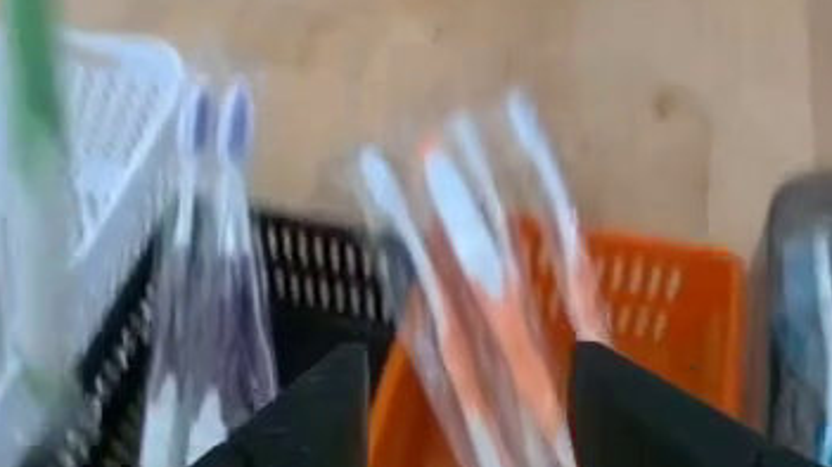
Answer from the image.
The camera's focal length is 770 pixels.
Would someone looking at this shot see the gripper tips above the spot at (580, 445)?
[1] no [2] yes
2
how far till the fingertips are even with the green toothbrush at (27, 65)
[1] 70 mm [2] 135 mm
1
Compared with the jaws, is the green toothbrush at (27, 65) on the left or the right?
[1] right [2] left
2
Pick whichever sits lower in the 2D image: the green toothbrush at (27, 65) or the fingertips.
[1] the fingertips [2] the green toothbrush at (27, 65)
1
